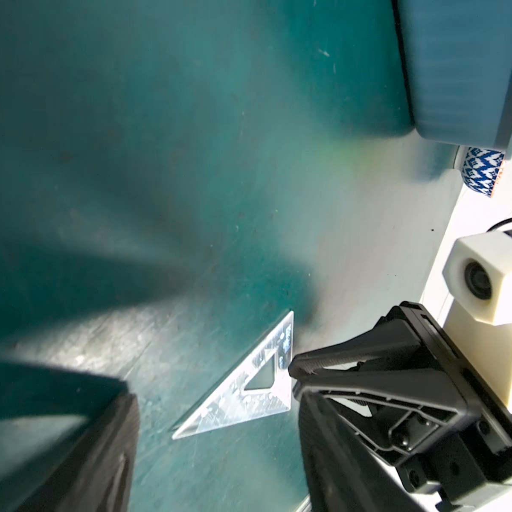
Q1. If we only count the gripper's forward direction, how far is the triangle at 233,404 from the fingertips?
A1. about 1.4 inches

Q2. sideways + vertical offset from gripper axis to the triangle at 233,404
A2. right: 0.3 inches, then down: 1.8 inches

